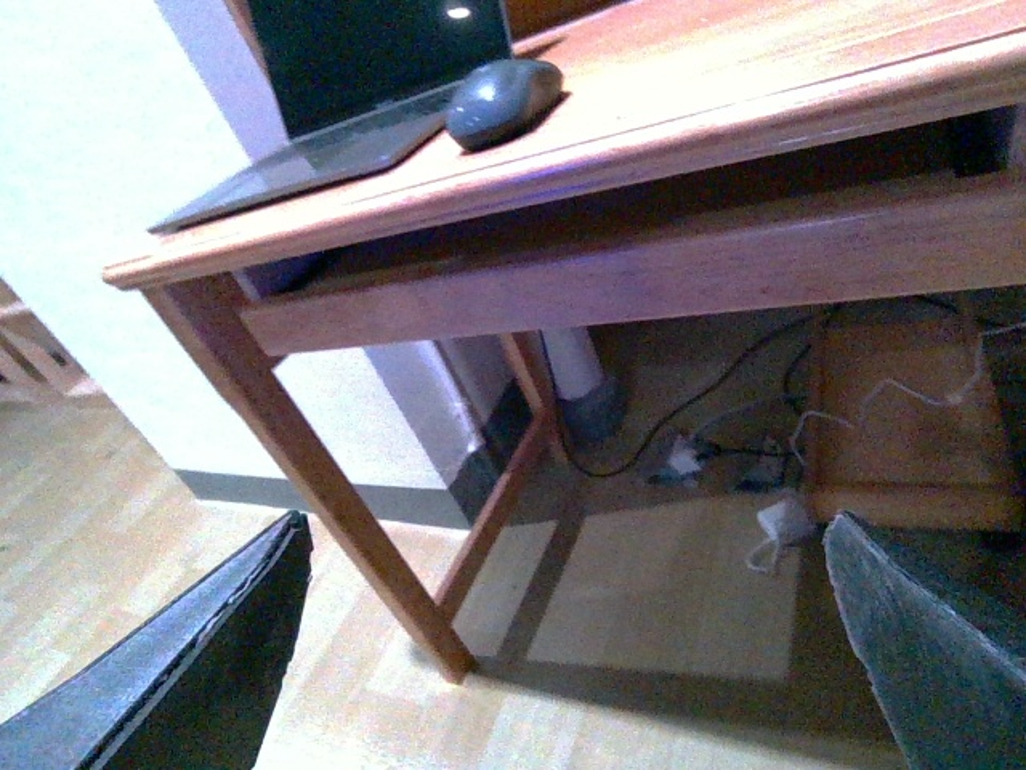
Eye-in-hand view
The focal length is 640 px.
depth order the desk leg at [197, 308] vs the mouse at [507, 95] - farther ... desk leg
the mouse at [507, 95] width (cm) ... 4.4
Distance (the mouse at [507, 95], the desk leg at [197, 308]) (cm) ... 35.2
